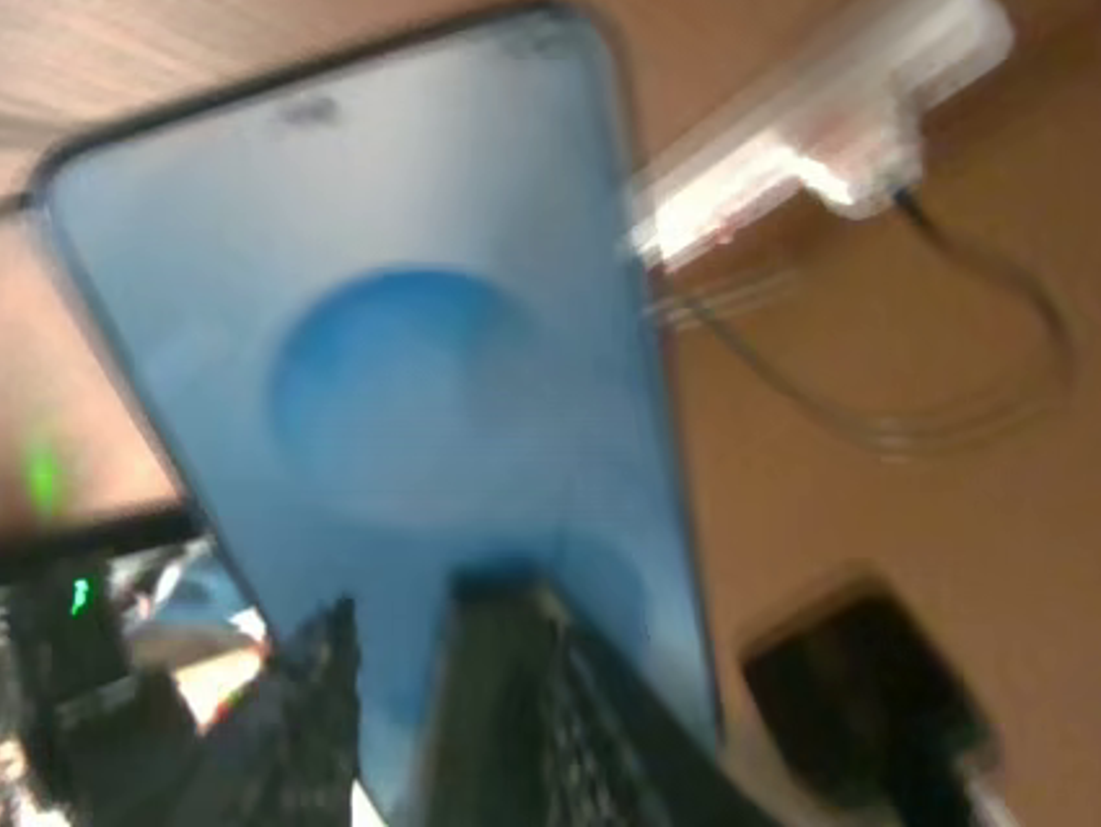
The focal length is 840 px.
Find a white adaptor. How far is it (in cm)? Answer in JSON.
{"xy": [814, 130], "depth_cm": 39.9}
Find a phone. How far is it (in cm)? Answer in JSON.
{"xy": [330, 429], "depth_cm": 9.9}
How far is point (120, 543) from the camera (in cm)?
52.7
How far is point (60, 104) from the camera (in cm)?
20.6
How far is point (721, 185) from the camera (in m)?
0.433
